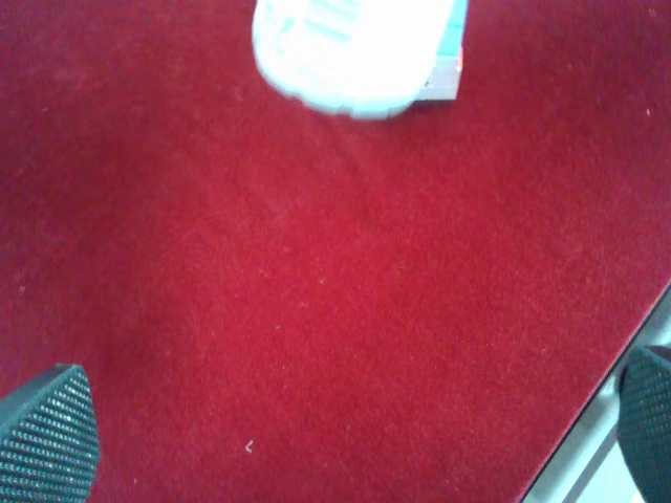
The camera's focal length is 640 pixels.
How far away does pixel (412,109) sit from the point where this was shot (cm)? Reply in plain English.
Along the camera's viewing axis, pixel (412,109) is 40.1 cm out.
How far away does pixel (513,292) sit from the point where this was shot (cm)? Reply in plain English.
Along the camera's viewing axis, pixel (513,292) is 36.6 cm out.
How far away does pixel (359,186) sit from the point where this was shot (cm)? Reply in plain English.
Along the camera's viewing axis, pixel (359,186) is 39.1 cm out.
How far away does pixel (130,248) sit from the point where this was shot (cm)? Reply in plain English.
Along the camera's viewing axis, pixel (130,248) is 39.3 cm out.
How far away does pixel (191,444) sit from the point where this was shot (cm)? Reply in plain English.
Along the camera's viewing axis, pixel (191,444) is 35.9 cm out.
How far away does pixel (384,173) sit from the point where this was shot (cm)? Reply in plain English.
Along the camera's viewing axis, pixel (384,173) is 39.2 cm out.
